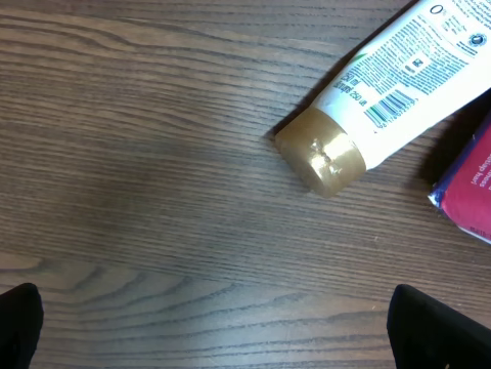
Reading across the image the way English is read, which one comes later, the white tube @ (x=457, y=42) or the cap @ (x=318, y=150)? the white tube
If this photo were rotated 180 degrees, which would then sit nearer the bottom edge, the white tube @ (x=457, y=42) or the cap @ (x=318, y=150)? the white tube
If you swept your gaze across the photo from one side edge to the other, which edge, left or right, should you start from to reach the white tube @ (x=457, y=42) as late as possible? left
